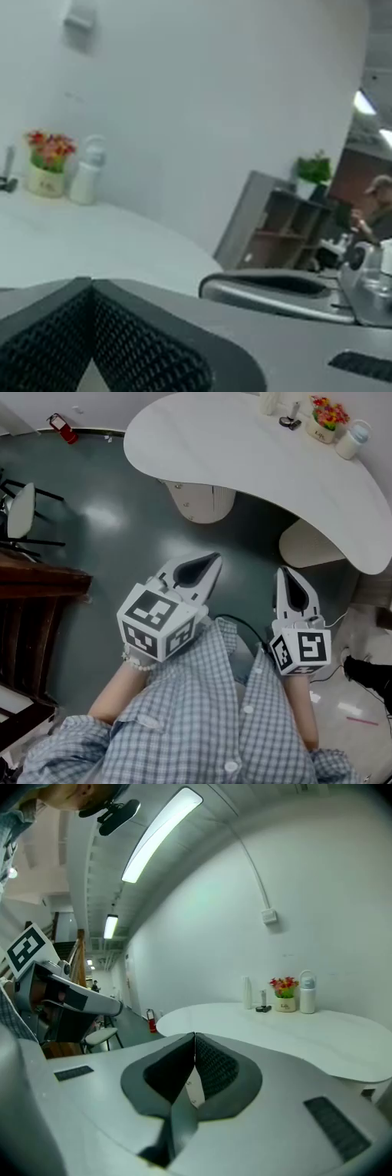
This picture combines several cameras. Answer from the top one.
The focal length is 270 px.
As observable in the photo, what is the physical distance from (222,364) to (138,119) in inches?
36.54

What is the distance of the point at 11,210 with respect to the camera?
0.54 metres

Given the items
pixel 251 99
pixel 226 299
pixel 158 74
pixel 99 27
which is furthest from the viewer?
pixel 251 99

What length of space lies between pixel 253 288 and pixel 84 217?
0.62 meters

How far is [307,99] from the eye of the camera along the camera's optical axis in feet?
4.90

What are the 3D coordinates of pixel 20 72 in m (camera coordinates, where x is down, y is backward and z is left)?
(-0.362, -0.616, 0.490)

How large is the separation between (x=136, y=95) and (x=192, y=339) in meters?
0.91

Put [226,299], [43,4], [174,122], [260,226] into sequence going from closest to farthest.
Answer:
[226,299] → [43,4] → [174,122] → [260,226]

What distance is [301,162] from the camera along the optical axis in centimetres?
161.2

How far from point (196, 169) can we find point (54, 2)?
0.83m

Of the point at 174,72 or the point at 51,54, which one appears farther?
the point at 174,72

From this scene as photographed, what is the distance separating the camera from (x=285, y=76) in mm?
1323

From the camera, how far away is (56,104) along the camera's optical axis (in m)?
0.72

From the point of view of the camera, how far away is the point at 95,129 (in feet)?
2.74

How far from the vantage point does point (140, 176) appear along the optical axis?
1.01m

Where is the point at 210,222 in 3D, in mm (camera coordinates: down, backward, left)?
(126, -1346, -68)

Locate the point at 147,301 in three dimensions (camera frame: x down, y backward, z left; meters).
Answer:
(0.041, -0.105, 0.017)

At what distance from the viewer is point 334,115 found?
1.74 metres

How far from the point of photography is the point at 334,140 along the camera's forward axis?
5.995ft

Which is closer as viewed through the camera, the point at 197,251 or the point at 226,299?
the point at 226,299

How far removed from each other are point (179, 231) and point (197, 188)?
207 millimetres

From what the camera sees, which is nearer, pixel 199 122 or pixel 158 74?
pixel 158 74

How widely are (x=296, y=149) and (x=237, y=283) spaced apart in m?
1.49
